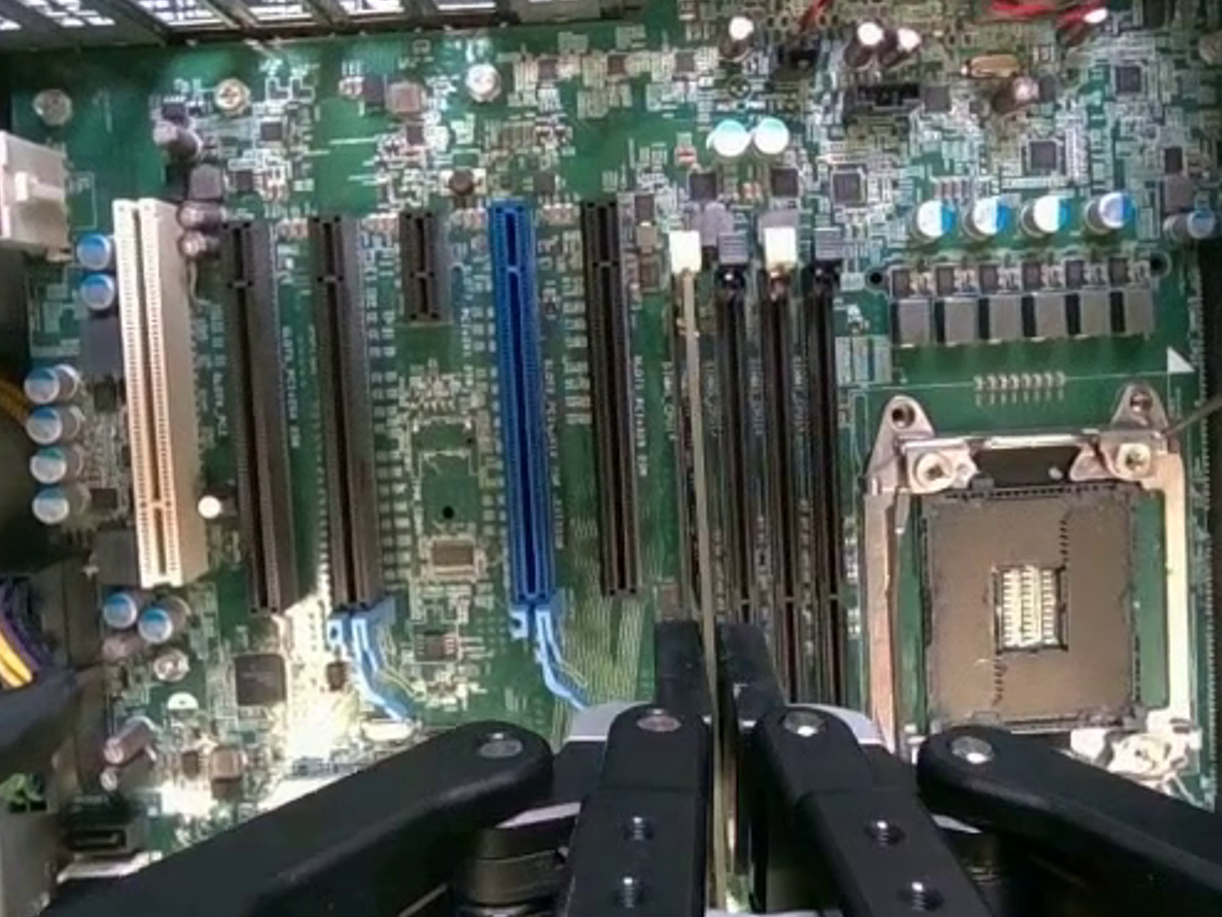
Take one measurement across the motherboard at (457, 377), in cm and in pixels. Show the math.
Physical span ≈ 27.2 cm
Edges: (36, 398), (1207, 342)
Span in the image = √((1207 − 36)² + (398 − 342)²) = 1172 px
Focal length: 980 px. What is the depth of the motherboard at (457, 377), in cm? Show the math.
Depth = focal length × physical span ÷ span in the image = 980 × 27.2 ÷ 1172 = 22.7 cm
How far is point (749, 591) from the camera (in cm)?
22.8
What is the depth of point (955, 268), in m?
0.228
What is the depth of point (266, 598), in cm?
22.2
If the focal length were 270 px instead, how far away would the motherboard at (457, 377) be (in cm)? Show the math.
Depth = focal length × physical span ÷ span in the image = 270 × 27.2 ÷ 1172 = 6.3 cm
